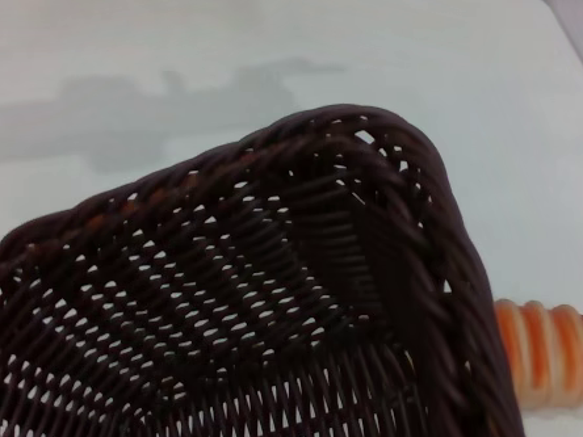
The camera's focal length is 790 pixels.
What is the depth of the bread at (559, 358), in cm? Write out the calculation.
Real size ≈ 5.5 cm
Opposite edges: (548, 309), (570, 407)
Apparent size = sqrt((570 - 548)^2 + (407 - 309)^2) = 100 px
Distance = focal length * real size / apparent size = 790 * 5.5 / 100 = 43.5 cm
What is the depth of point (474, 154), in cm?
59.5
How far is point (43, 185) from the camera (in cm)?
49.9
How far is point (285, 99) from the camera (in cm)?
60.1
